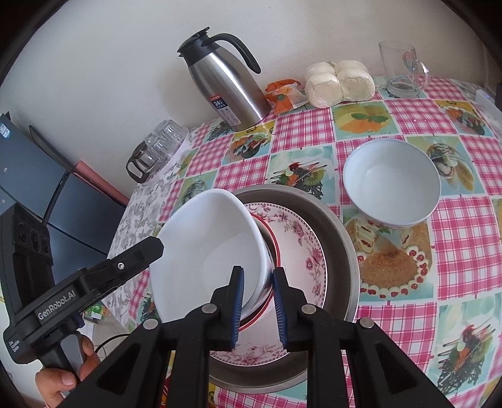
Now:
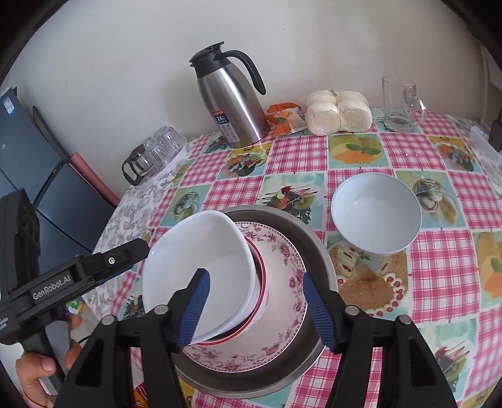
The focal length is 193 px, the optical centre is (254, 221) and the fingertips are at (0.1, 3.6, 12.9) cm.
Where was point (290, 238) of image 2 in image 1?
[302, 216]
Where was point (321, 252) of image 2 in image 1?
[337, 228]
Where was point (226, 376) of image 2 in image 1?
[245, 370]
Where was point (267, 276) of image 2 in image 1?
[282, 259]
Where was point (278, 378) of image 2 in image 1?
[299, 369]
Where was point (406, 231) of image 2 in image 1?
[426, 199]
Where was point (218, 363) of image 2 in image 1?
[236, 356]
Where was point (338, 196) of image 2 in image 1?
[349, 167]
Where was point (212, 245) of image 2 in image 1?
[219, 226]
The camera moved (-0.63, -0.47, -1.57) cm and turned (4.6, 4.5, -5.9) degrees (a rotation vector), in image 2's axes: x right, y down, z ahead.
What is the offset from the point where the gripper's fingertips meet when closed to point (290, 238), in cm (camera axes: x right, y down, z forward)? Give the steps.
Same point in image 1: (302, 216)
Lens distortion: small
Without the rotation = (302, 216) rotated by (-4.6, -4.5, 5.9) degrees = (286, 236)
Parallax in x = 286 - 290 = -4 px, too small to triangulate
Estimated depth ≈ 21.2 cm
Right of the camera = (x - centre x) * depth / focal length = (290 - 254) * 21.2 / 193 = 4.0 cm
Down from the camera = (y - centre y) * depth / focal length = (238 - 221) * 21.2 / 193 = 1.9 cm
From the fingertips = (right, down, depth) - fingertips = (4.0, 1.9, 21.2) - (0.1, 3.6, 12.9) = (3.9, -1.7, 8.3) cm
Between the fingers? no
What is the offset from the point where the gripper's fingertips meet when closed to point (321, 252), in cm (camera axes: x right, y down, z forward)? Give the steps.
Same point in image 1: (337, 228)
Lens distortion: small
Without the rotation = (337, 228) rotated by (-4.6, -4.5, 5.9) degrees = (318, 251)
Parallax in x = 318 - 321 = -3 px, too small to triangulate
Estimated depth ≈ 18.5 cm
Right of the camera ≈ 6.7 cm
Down from the camera ≈ 3.1 cm
From the fingertips = (right, down, depth) - fingertips = (6.7, 3.1, 18.5) - (0.1, 3.6, 12.9) = (6.6, -0.5, 5.6) cm
Between the fingers? no
